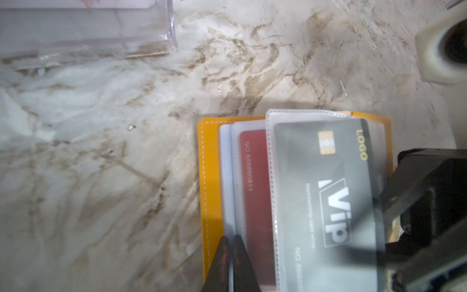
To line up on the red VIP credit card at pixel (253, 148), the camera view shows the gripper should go up.
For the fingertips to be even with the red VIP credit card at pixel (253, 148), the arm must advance 2.4 cm.
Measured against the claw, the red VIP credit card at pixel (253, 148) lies right.
